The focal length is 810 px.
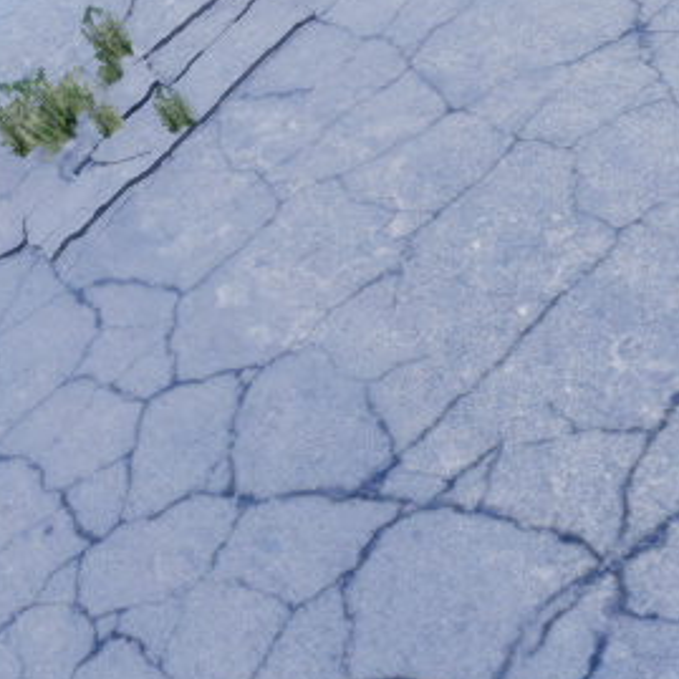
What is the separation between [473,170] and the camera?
400 centimetres

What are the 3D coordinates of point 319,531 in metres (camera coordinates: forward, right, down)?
(3.11, -0.09, 0.75)

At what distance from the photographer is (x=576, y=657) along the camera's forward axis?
2524mm

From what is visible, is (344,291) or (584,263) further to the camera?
(344,291)

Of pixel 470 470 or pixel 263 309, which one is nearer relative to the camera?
pixel 470 470

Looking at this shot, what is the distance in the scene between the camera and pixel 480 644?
2643mm

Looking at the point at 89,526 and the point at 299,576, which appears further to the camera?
the point at 89,526

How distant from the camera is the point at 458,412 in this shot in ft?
10.5

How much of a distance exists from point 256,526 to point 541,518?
1.11 m

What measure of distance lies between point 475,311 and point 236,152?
2.08 m

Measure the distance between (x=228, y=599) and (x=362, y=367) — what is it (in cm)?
113

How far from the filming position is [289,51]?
529 cm

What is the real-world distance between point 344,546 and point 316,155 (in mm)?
2346

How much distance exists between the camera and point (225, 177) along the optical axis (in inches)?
187

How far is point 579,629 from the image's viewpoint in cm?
257

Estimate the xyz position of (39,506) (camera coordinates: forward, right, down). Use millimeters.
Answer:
(3731, -1462, 812)

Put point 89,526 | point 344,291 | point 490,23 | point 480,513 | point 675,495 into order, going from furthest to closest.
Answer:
point 490,23 → point 344,291 → point 89,526 → point 480,513 → point 675,495

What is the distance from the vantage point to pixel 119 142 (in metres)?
5.39

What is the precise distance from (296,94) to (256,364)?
200 cm

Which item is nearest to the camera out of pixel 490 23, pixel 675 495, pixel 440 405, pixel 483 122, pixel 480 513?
pixel 675 495

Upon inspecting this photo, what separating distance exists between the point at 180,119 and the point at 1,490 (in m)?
2.59

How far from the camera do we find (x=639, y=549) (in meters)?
2.66

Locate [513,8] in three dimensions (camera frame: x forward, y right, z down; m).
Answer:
(4.64, 0.91, -1.78)
